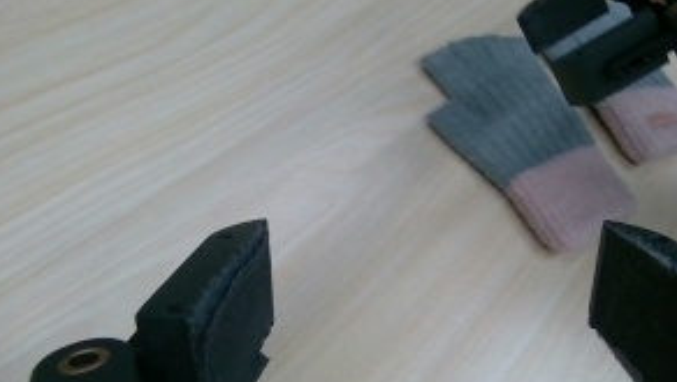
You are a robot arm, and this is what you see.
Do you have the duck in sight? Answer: No.
